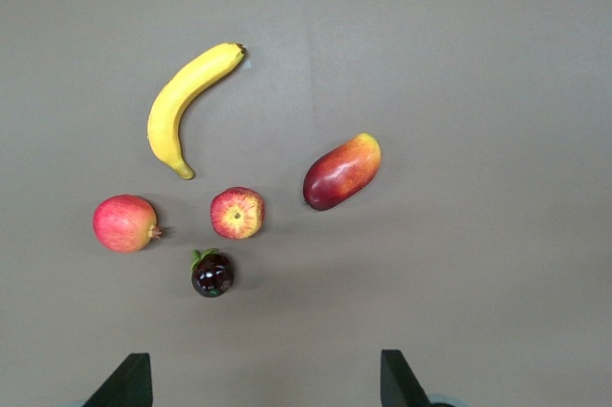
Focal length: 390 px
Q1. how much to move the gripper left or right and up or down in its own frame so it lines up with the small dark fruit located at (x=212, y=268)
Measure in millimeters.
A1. Left 98 millimeters, down 44 millimeters.

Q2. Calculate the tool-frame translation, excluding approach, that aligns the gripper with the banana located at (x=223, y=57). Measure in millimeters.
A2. Left 76 millimeters, up 227 millimeters.

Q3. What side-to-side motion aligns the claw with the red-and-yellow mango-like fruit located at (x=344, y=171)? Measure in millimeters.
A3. Right 75 millimeters.

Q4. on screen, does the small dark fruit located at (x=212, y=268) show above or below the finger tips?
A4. Above.

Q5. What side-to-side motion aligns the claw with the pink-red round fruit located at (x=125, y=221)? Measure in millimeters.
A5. Left 202 millimeters.

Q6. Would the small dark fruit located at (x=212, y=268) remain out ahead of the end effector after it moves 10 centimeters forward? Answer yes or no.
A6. Yes.

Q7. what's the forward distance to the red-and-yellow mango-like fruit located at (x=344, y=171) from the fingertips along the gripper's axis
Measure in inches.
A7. 13.3 inches.

